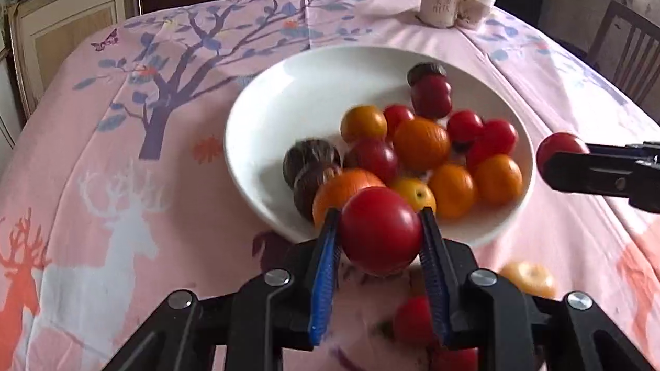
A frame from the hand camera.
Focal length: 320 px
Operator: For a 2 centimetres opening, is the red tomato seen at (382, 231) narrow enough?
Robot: No
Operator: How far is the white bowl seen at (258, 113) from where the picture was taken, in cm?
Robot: 26.6 centimetres
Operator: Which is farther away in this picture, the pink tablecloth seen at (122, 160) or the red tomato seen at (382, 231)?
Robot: The pink tablecloth
